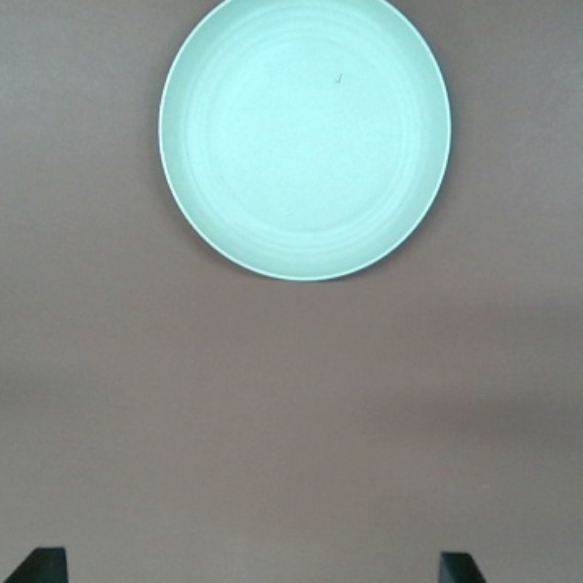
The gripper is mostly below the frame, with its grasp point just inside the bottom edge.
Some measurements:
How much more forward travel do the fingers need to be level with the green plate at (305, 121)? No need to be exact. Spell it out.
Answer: Thirty-six centimetres.
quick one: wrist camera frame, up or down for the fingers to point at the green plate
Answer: Up.
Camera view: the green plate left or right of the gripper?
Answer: Right.
